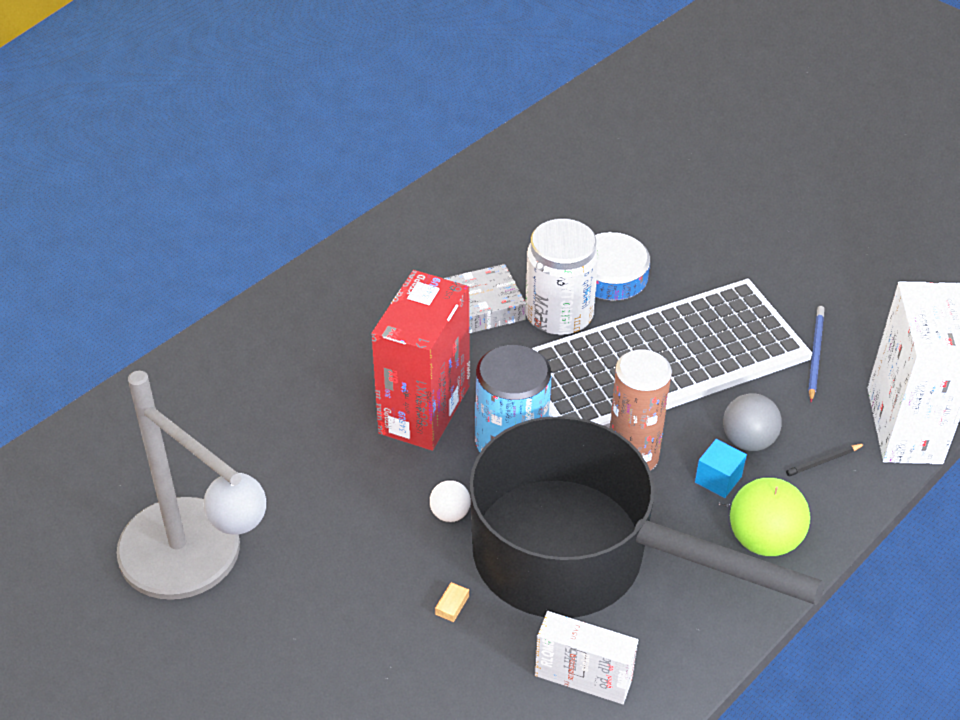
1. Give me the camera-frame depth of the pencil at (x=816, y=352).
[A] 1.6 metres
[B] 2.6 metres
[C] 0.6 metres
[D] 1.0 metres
[A]
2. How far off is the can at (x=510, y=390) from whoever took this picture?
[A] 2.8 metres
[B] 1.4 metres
[B]
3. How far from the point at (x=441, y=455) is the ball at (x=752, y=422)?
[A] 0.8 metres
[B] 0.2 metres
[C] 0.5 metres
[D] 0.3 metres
[D]
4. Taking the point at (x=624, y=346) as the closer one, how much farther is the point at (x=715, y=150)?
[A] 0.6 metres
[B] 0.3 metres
[B]
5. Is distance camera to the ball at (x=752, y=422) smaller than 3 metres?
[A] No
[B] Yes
[B]
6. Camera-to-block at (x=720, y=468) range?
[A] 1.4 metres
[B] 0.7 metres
[A]
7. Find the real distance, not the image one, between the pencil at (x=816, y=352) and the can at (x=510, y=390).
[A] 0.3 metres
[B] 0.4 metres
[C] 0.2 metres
[B]
